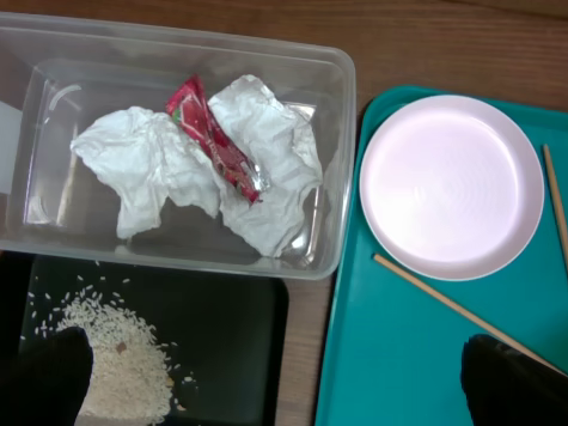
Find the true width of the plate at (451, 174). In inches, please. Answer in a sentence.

Width-wise, the plate at (451, 174) comes in at 7.4 inches.

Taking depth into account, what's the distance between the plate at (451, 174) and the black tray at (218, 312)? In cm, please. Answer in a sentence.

The distance from the plate at (451, 174) to the black tray at (218, 312) is 28.2 centimetres.

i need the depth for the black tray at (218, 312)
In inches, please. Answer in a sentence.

The z-distance from the camera to the black tray at (218, 312) is 15.4 inches.

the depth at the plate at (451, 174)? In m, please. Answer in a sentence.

In this image, the depth of the plate at (451, 174) is roughly 0.409 metres.

